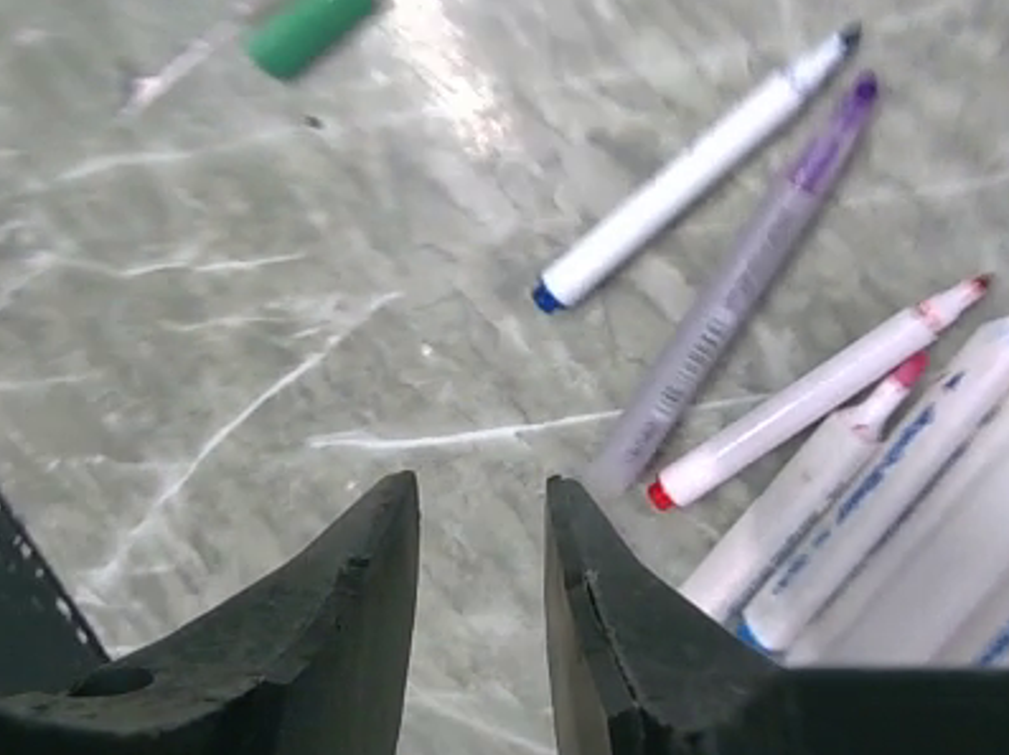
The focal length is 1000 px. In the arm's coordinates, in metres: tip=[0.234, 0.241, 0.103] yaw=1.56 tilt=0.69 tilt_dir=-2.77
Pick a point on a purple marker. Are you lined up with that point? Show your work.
Purple marker: pixel (773, 235)
Spot straight below the gripper: (609, 364)
Gap right in the picture ~ 0.036 m
Gap up in the picture ~ 0.030 m
Picture right, in the arm's axes = (cos(yaw), sin(yaw)) = (cos(1.56), sin(1.56)) = (0.011, 1.000)
Picture up, in the arm's axes = (-sin(yaw), cos(yaw)) = (-1.000, 0.011)
Move = gap right * picture right + gap up * picture up = 0.036 * (0.011, 1.000) + 0.030 * (-1.000, 0.011) = (-0.030, 0.036) m
Target = tip + move = (0.234, 0.241) + (-0.030, 0.036) = (0.204, 0.277) m
Length of the move = sqrt((-0.030)**2 + 0.036**2) = 0.047 m
Lined up (within 0.02 m)? 0.047 >= 0.02, so no
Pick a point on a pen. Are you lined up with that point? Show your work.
Pen: pixel (784, 95)
Spot straight below the gripper: (609, 364)
Gap right in the picture ~ 0.036 m
Gap up in the picture ~ 0.059 m
Picture right, in the arm's axes = (cos(yaw), sin(yaw)) = (cos(1.56), sin(1.56)) = (0.011, 1.000)
Picture up, in the arm's axes = (-sin(yaw), cos(yaw)) = (-1.000, 0.011)
Move = gap right * picture right + gap up * picture up = 0.036 * (0.011, 1.000) + 0.059 * (-1.000, 0.011) = (-0.059, 0.037) m
Target = tip + move = (0.234, 0.241) + (-0.059, 0.037) = (0.175, 0.278) m
Length of the move = sqrt((-0.059)**2 + 0.037**2) = 0.070 m
Lined up (within 0.02 m)? 0.070 >= 0.02, so no
